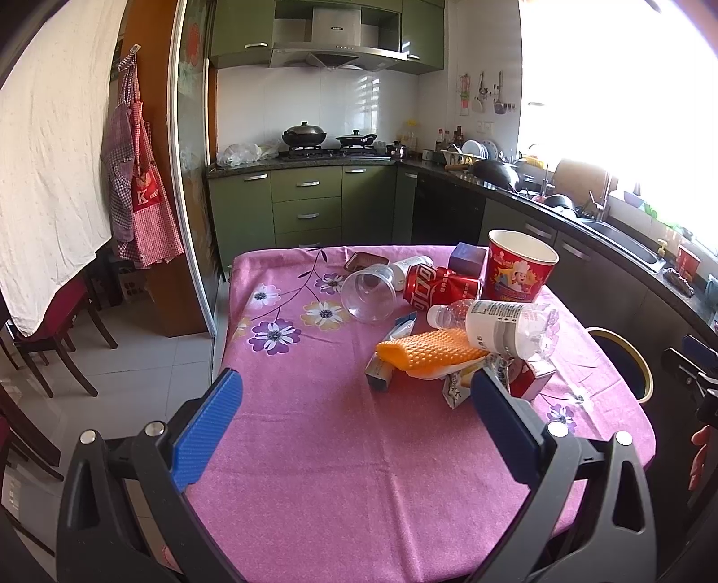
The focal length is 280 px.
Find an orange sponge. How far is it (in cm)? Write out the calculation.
Position in the image: (439, 347)
Edges: (378, 356), (468, 343)
Size in the image = sqrt((468 - 378)^2 + (356 - 343)^2) = 91 px
Real size ≈ 9.6 cm
Distance from the camera = focal length * real size / size in the image = 280 * 9.6 / 91 = 29.5 cm
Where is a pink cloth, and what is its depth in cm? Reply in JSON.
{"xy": [330, 480], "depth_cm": 20.2}
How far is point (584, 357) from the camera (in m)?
0.318
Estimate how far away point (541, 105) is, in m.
1.080
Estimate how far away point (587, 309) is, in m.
0.689
